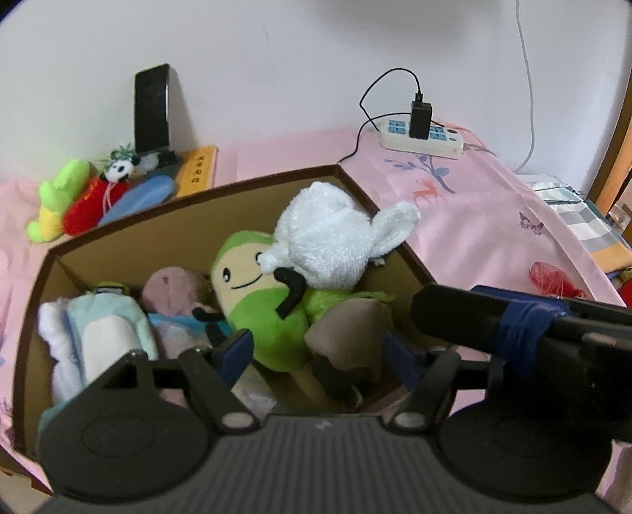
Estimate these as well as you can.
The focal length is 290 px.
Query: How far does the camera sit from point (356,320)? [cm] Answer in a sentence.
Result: The estimated depth of point (356,320) from the camera is 19.3 centimetres.
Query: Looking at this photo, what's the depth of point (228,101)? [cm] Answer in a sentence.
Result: Point (228,101) has a depth from the camera of 46.5 centimetres.
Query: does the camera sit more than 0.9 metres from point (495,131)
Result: no
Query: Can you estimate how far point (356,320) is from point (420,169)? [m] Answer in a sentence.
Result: distance from point (420,169) to point (356,320) is roughly 0.370 metres
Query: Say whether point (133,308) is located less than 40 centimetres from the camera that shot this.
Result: yes
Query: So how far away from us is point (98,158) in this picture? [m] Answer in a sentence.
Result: The distance between the lens and point (98,158) is 0.440 metres.
